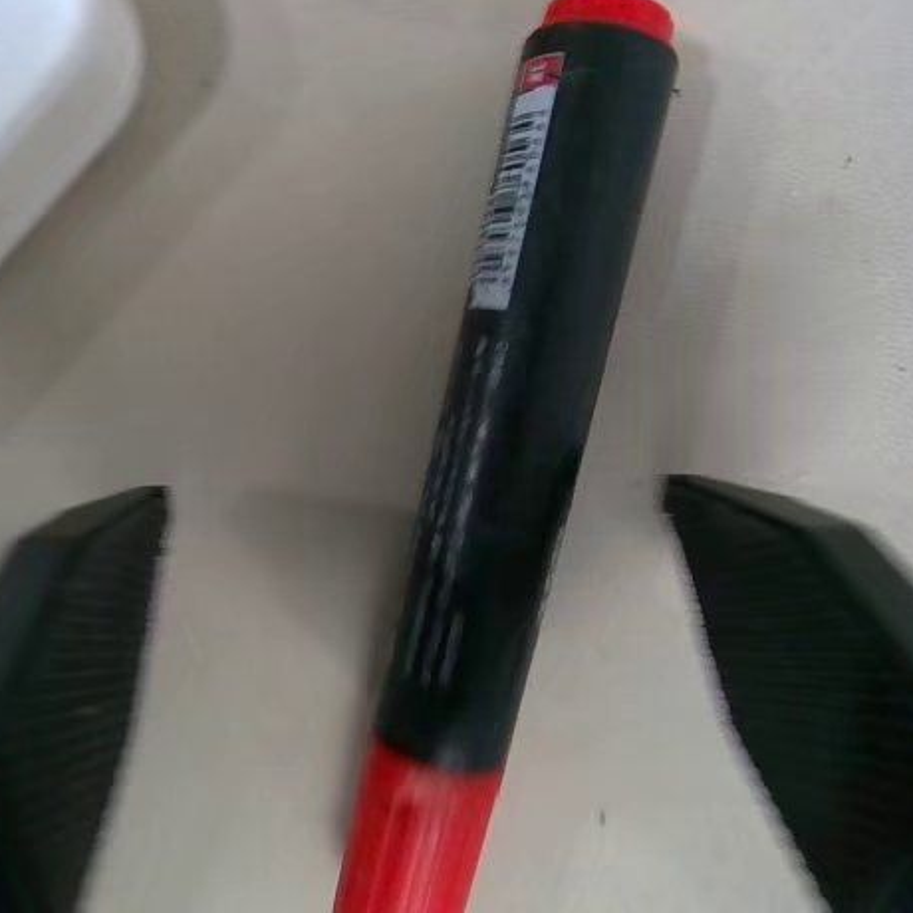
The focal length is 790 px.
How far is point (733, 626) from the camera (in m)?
0.084
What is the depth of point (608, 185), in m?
0.087
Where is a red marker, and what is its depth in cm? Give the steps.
Pixel: (598, 64)
Edge pixels: (434, 440), (577, 475)
Apparent size = √((577 − 434)² + (475 − 440)²) = 147 px
Physical size ≈ 1.7 cm
Depth = focal length × physical size ÷ apparent size = 790 × 1.7 ÷ 147 = 9.1 cm
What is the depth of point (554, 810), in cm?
10.5
